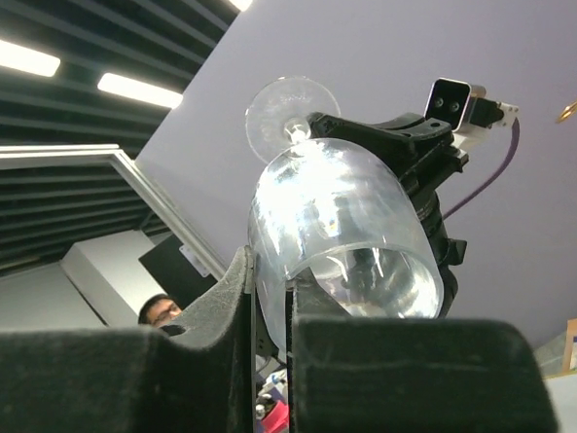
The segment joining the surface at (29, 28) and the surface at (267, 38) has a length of 2075 mm.
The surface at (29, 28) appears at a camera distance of 2133 mm.
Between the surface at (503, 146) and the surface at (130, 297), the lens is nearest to the surface at (503, 146).
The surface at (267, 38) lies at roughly 772 mm from the camera.
